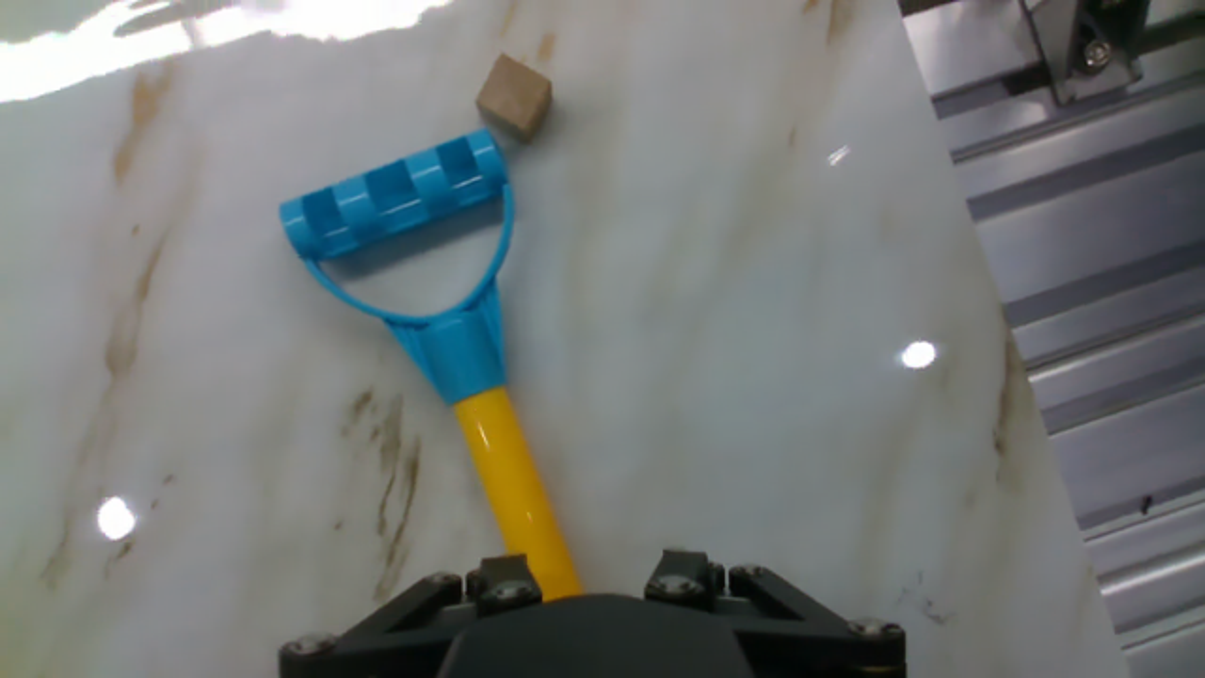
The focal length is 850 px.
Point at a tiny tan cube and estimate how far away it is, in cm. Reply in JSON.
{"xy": [516, 93], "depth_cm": 28.8}
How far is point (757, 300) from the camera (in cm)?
30.3
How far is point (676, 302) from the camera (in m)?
0.303
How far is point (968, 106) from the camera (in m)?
0.309
